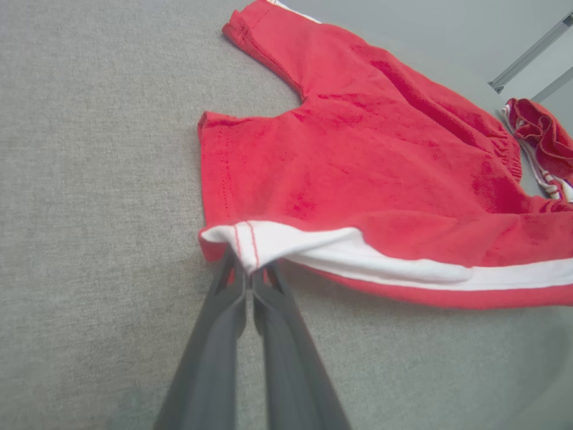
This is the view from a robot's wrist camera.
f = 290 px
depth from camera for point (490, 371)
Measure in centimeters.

Estimated at 21.2 cm.

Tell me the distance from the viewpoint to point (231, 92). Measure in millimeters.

Maybe 214 mm.

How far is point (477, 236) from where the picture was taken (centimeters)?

The depth is 19.2 cm.

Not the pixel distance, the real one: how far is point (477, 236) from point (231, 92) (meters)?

roughly 0.191 m

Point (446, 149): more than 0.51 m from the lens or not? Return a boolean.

false

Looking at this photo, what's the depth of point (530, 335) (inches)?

Looks like 10.0 in.

